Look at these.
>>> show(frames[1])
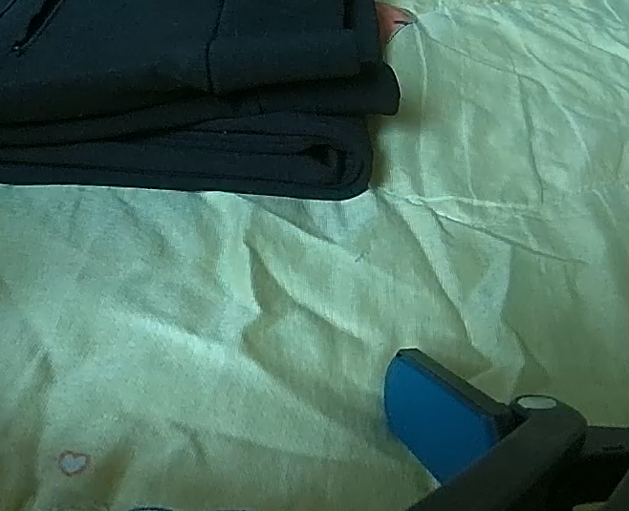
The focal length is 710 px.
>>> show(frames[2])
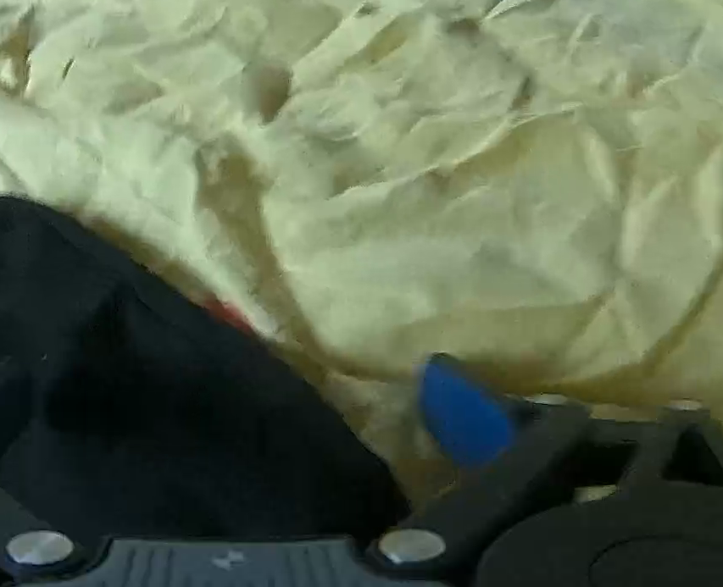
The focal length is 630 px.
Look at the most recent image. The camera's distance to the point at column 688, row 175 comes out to 20 cm.
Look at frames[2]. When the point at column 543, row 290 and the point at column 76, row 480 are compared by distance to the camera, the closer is the point at column 76, row 480.
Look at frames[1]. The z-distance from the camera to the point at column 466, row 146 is 23 cm.
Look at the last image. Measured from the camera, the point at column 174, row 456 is 14 cm away.
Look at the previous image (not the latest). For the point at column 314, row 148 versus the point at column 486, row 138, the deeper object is the point at column 486, row 138.
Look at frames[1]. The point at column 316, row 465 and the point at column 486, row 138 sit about 14 cm from each other.
